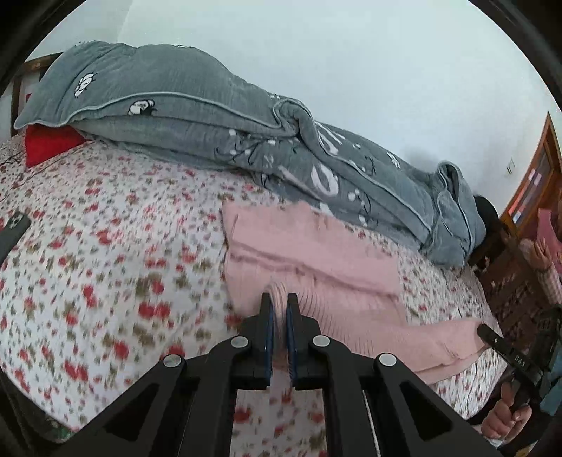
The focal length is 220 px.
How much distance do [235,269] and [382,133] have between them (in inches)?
32.75

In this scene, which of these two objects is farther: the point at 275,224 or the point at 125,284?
the point at 275,224

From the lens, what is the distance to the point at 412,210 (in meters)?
0.582

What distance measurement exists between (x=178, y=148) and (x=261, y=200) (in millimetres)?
254

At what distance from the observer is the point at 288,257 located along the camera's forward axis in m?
0.361

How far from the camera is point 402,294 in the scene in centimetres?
43.7

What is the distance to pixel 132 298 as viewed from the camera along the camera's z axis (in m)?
0.219

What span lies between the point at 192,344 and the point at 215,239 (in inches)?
7.42

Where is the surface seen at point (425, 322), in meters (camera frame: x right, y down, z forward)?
(0.333, 0.177, 0.381)

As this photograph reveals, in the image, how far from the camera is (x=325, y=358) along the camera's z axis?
0.227 feet

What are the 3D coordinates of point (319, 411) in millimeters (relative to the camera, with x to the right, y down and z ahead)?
(52, 207, 205)

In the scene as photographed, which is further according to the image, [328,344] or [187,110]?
[187,110]

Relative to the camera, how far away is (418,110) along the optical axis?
0.661m

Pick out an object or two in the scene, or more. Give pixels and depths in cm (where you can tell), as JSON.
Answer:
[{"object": "dark phone", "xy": [12, 232]}, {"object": "grey quilt", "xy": [211, 119], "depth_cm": 43.0}, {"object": "rose-printed sheet", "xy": [105, 281], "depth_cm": 21.5}, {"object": "red cushion", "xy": [49, 144]}, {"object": "pink knit sweater", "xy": [315, 253], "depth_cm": 39.8}]

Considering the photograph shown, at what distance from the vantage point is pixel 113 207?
31.2cm

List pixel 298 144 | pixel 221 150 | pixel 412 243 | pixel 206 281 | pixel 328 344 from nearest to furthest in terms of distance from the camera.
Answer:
pixel 328 344 < pixel 206 281 < pixel 221 150 < pixel 298 144 < pixel 412 243

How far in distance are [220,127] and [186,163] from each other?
0.133 meters

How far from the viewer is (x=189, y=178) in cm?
47.5
